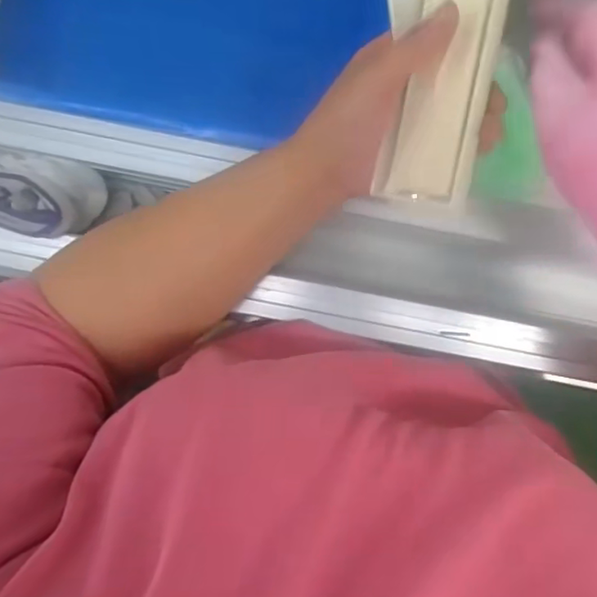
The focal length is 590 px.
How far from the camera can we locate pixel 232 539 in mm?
211

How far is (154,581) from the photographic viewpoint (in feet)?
0.632

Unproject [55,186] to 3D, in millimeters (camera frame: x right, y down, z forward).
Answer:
(-159, -75, 394)

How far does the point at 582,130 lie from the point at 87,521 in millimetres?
258

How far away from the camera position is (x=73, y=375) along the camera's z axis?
0.936 feet

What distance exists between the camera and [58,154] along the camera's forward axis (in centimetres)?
38.9

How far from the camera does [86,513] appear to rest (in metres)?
0.215

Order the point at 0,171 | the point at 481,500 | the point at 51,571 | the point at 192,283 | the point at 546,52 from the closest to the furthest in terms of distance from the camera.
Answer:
the point at 51,571
the point at 481,500
the point at 546,52
the point at 192,283
the point at 0,171

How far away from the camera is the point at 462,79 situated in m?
0.295

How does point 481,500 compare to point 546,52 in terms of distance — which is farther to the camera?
point 546,52

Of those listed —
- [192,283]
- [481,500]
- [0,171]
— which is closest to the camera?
[481,500]

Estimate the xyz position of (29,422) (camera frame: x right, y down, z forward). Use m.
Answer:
(-0.104, 0.047, 0.243)

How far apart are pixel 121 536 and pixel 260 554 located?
0.150ft

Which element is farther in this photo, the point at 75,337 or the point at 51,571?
the point at 75,337

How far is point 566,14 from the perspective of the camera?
0.276 metres

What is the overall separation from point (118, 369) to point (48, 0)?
33.3 cm

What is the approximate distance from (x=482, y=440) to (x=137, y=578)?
0.161 m

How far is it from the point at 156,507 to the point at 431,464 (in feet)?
0.378

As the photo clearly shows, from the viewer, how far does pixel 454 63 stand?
0.975 feet

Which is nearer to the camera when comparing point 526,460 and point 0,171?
point 526,460

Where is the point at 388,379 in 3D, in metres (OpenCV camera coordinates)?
(0.049, 0.042, 0.324)

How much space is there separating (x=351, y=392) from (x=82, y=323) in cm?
13.8

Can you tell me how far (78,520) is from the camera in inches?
8.36
